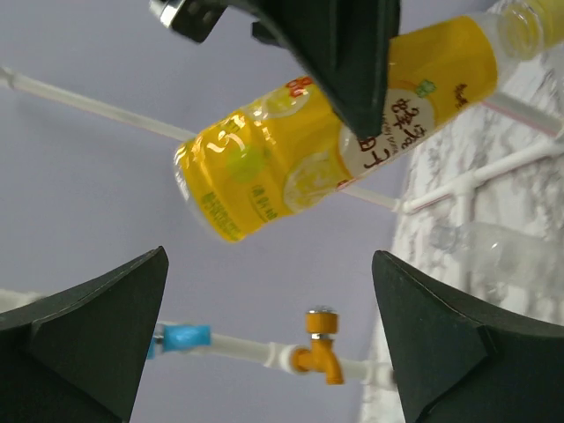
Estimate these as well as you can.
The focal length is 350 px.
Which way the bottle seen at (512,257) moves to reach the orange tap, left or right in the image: left.
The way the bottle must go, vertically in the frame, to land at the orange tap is down.
